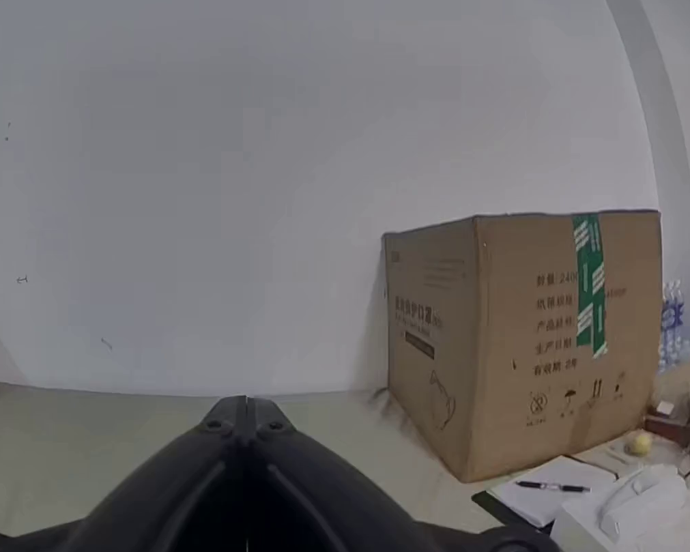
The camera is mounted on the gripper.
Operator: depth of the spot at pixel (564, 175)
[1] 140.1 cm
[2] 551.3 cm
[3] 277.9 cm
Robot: 1
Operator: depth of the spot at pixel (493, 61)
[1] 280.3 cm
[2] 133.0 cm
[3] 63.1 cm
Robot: 2
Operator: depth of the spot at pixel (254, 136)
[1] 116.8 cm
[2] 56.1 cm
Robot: 1
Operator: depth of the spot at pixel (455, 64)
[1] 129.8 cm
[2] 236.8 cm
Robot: 1
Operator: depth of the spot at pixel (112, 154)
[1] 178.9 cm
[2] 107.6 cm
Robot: 2
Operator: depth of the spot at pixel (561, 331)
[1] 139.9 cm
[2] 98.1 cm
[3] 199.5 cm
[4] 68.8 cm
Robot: 4
